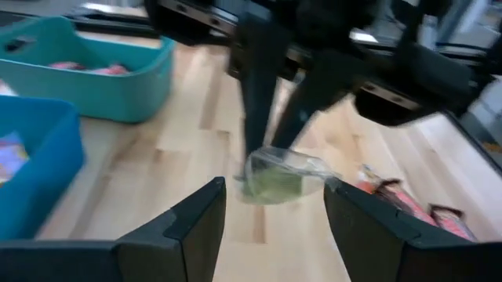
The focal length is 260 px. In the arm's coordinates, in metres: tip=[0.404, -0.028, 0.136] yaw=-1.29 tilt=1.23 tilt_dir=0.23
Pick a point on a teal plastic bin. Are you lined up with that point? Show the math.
Teal plastic bin: at (41, 41)
Going straight down, the gripper lands: below the picture
Error right in the picture ≈ -0.306 m
Error up in the picture ≈ 0.296 m
Picture right, in the arm's axes = (cos(yaw), sin(yaw)) = (cos(-1.29), sin(-1.29)) = (0.277, -0.961)
Picture up, in the arm's axes = (-sin(yaw), cos(yaw)) = (0.961, 0.277)
Move = error right × picture right + error up × picture up = -0.306 × (0.277, -0.961) + 0.296 × (0.961, 0.277) = (0.200, 0.376) m
New position = tip + move = (0.404, -0.028) + (0.200, 0.376) = (0.604, 0.348) m
Length of the move = √(0.200² + 0.376²) = 0.426 m
Lined up (within 0.02 m)? 0.426 ≥ 0.02, so no
